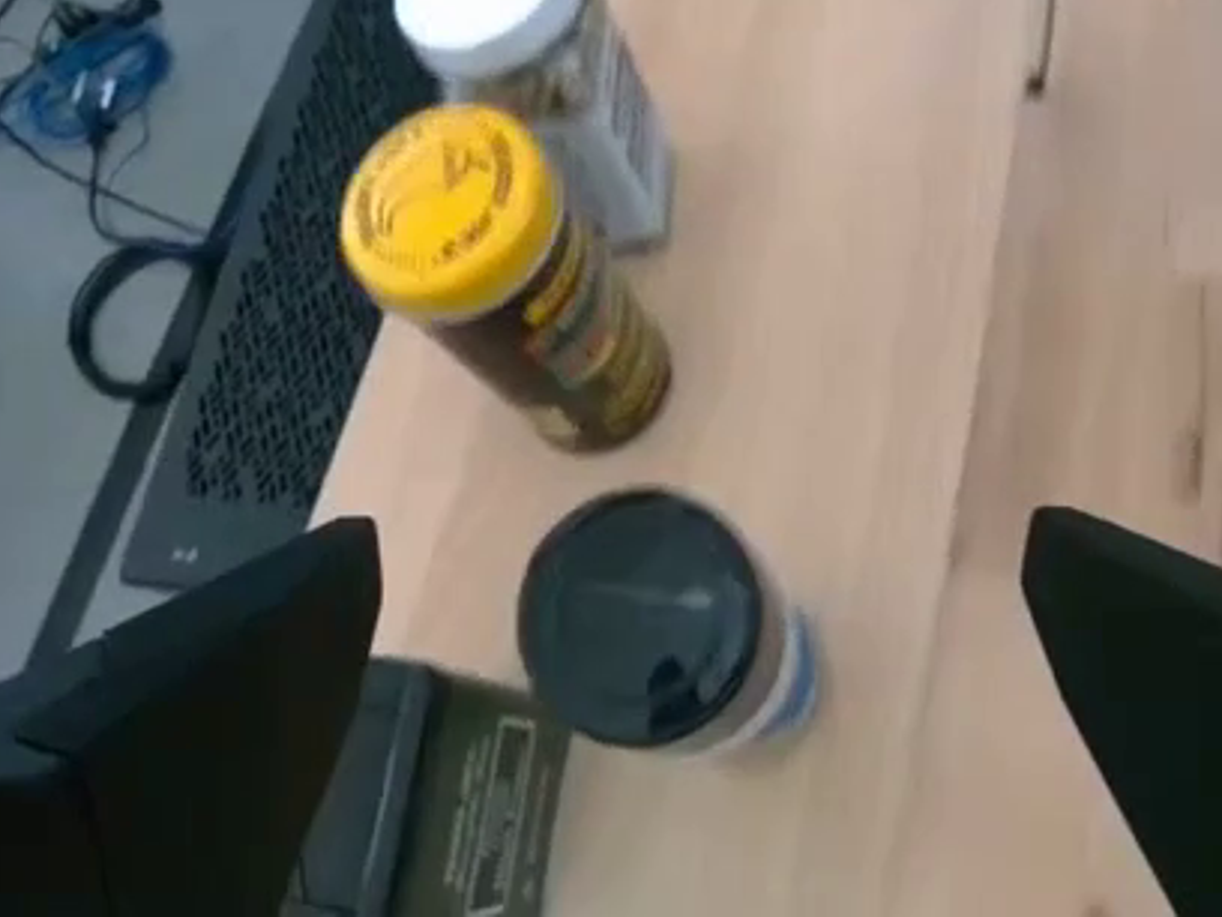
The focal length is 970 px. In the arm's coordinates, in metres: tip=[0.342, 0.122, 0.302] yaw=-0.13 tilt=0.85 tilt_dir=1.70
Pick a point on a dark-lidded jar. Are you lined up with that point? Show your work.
Dark-lidded jar: at (639, 621)
Going straight down, the gripper lands at: (852, 732)
Error right in the picture ≈ -0.025 m
Error up in the picture ≈ 0.006 m
Picture right, in the arm's axes = (cos(yaw), sin(yaw)) = (cos(-0.13), sin(-0.13)) = (0.992, -0.130)
Picture up, in the arm's axes = (-sin(yaw), cos(yaw)) = (0.130, 0.992)
Move = error right × picture right + error up × picture up = -0.025 × (0.992, -0.130) + 0.006 × (0.130, 0.992) = (-0.024, 0.009) m
New position = tip + move = (0.342, 0.122) + (-0.024, 0.009) = (0.318, 0.131) m
Distance to move = √((-0.024)² + 0.009²) = 0.026 m
Lined up (within 0.02 m)? 0.026 ≥ 0.02, so no
